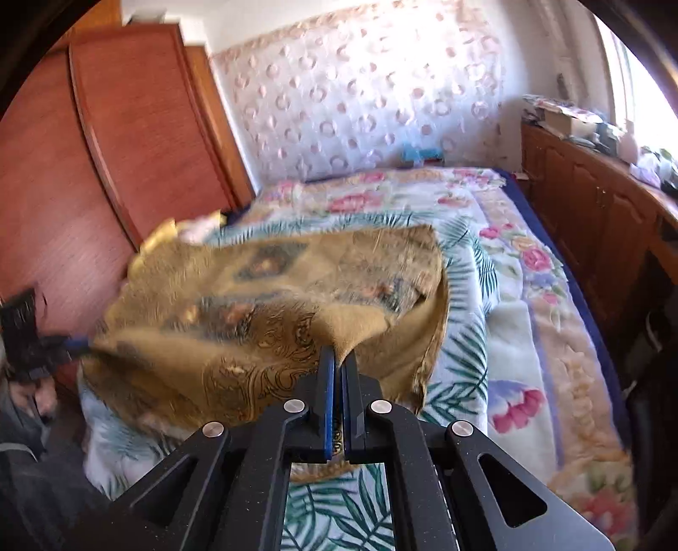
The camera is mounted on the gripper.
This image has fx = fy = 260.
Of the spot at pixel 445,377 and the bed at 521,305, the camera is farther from the bed at 521,305.
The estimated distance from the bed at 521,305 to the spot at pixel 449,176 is 92.2 cm.
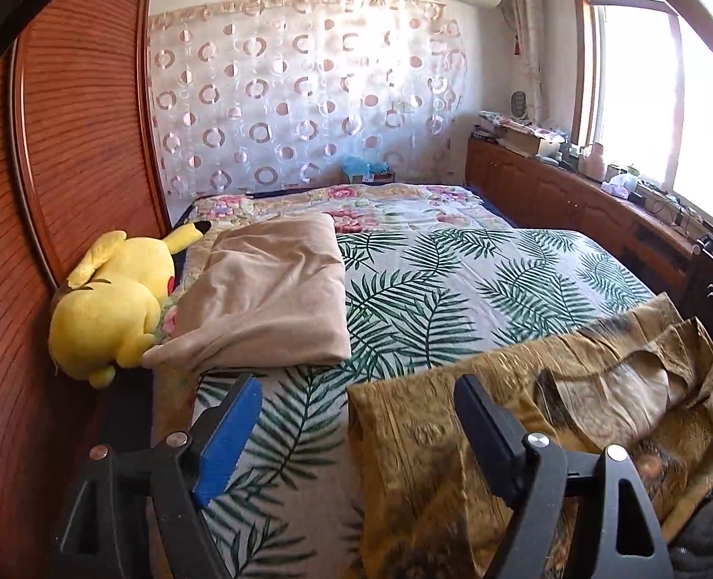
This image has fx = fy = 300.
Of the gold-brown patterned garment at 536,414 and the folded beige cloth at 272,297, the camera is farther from the folded beige cloth.
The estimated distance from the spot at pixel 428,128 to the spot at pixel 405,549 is 226.2 cm.
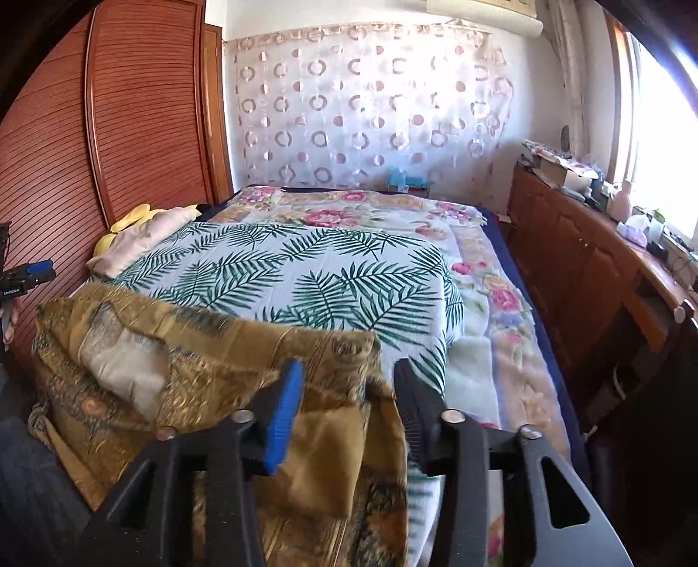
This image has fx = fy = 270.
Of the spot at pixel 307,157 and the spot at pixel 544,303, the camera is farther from the spot at pixel 307,157.
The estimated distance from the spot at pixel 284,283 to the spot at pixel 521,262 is 176.6 cm.
